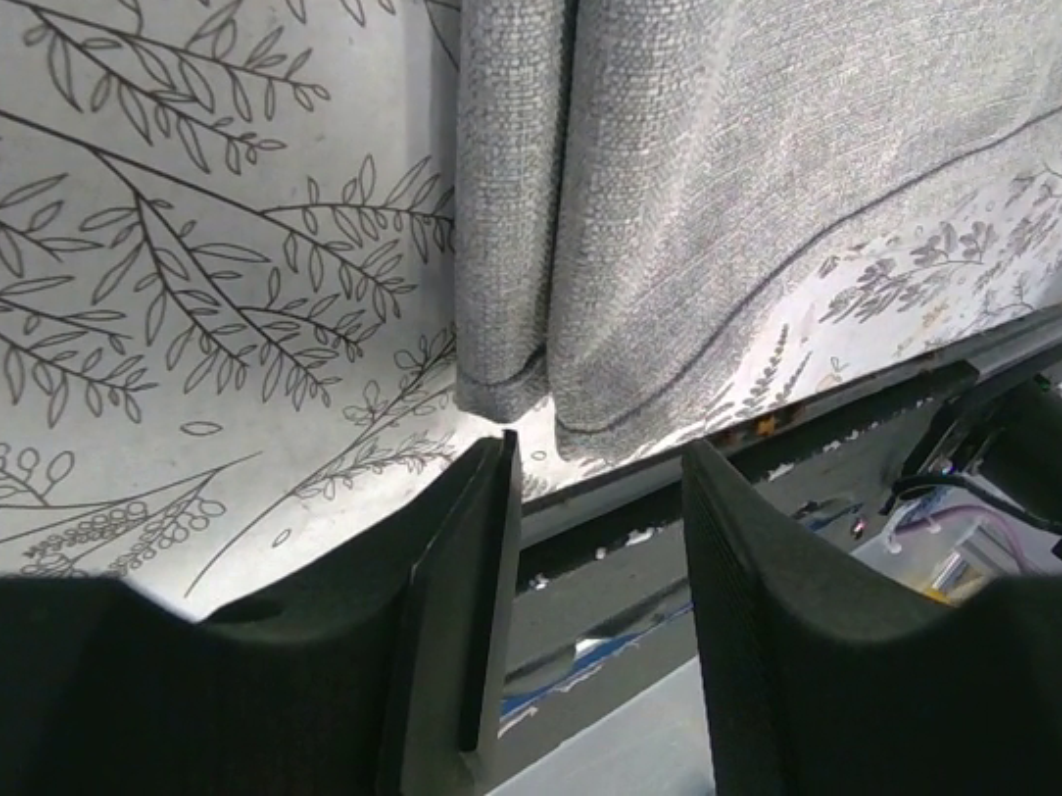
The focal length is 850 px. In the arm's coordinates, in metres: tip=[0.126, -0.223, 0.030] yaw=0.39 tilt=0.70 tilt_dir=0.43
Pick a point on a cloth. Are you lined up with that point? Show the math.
Cloth: pixel (868, 36)
Going straight down, the gripper lands at: (555, 402)
Offset right in the picture ≈ 0.082 m
Offset up in the picture ≈ 0.041 m
Picture right, in the arm's axes = (cos(yaw), sin(yaw)) = (cos(0.39), sin(0.39)) = (0.925, 0.380)
Picture up, in the arm's axes = (-sin(yaw), cos(yaw)) = (-0.380, 0.925)
Move = offset right · picture right + offset up · picture up = 0.082 · (0.925, 0.380) + 0.041 · (-0.380, 0.925) = (0.060, 0.069) m
Goal = tip + move = (0.126, -0.223) + (0.060, 0.069) = (0.186, -0.154) m
Length of the move = √(0.060² + 0.069²) = 0.091 m
Lined up (within 0.02 m)? 0.091 ≥ 0.02, so no
